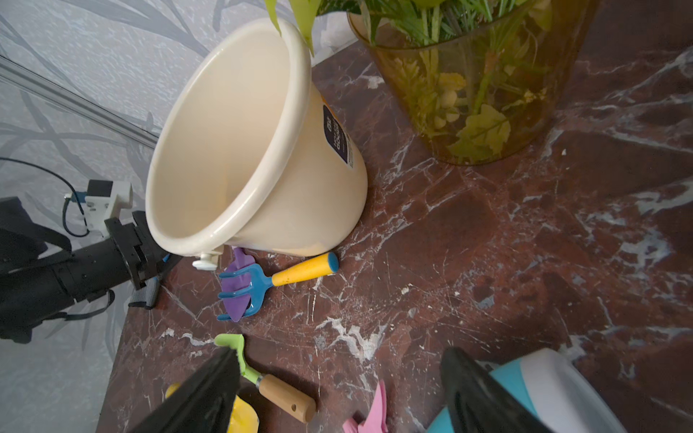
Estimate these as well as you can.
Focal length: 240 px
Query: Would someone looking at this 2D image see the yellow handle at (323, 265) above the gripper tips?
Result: yes
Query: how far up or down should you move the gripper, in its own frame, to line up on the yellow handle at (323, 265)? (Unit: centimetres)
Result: down 10.1 centimeters
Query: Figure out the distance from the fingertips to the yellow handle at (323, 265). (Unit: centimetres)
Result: 21.7 centimeters
